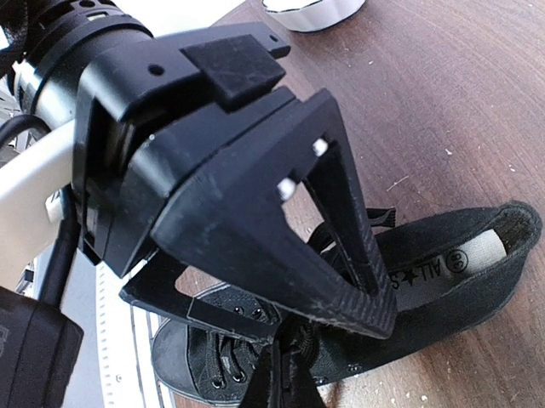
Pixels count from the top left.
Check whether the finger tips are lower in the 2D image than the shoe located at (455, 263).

yes

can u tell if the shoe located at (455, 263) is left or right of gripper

right

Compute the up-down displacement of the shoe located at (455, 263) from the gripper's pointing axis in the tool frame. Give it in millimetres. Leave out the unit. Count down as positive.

-3

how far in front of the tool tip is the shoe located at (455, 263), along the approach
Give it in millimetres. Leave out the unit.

46

